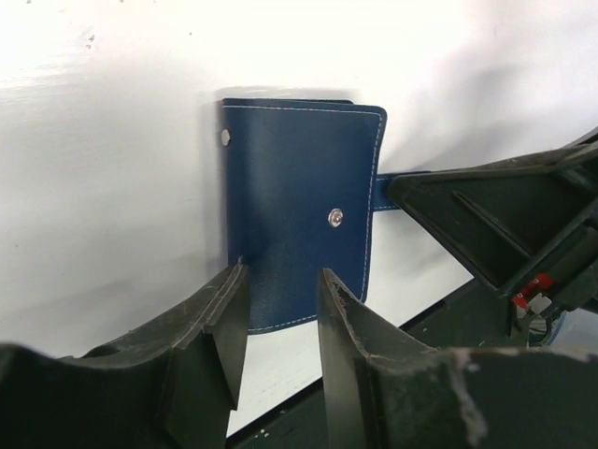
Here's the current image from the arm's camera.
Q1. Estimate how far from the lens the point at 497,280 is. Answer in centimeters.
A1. 20.2 centimeters or so.

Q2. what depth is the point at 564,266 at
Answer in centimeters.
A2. 18.4 centimeters from the camera.

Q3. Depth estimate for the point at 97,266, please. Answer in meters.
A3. Roughly 0.152 meters.

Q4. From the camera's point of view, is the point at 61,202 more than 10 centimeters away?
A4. Yes.

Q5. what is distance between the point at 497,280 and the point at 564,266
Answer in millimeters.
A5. Straight line: 30 millimeters.

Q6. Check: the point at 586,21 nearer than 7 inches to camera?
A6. No.

